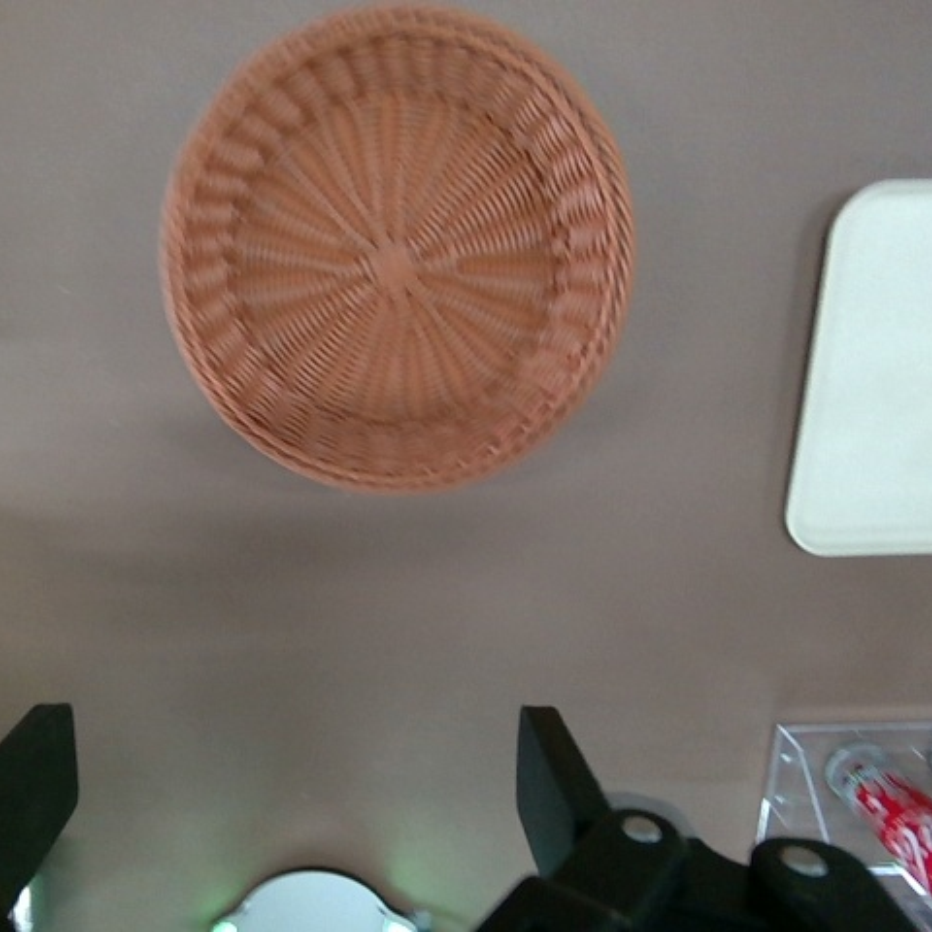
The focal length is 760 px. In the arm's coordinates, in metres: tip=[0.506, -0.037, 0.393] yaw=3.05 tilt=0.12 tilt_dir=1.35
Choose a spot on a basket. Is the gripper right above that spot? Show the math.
Basket: at (397, 241)
Where the gripper would land: (345, 398)
Gap right in the image: about 0.036 m
Gap up in the image: about 0.106 m
Image right, in the arm's axes = (cos(yaw), sin(yaw)) = (cos(3.05), sin(3.05)) = (-0.996, 0.091)
Image up, in the arm's axes = (-sin(yaw), cos(yaw)) = (-0.091, -0.996)
Move = gap right * image right + gap up * image up = 0.036 * (-0.996, 0.091) + 0.106 * (-0.091, -0.996) = (-0.046, -0.102) m
New position = tip + move = (0.506, -0.037) + (-0.046, -0.102) = (0.460, -0.139) m
Distance to move = sqrt((-0.046)^2 + (-0.102)^2) = 0.112 m
Lined up (within 0.02 m)? 0.112 >= 0.02, so no
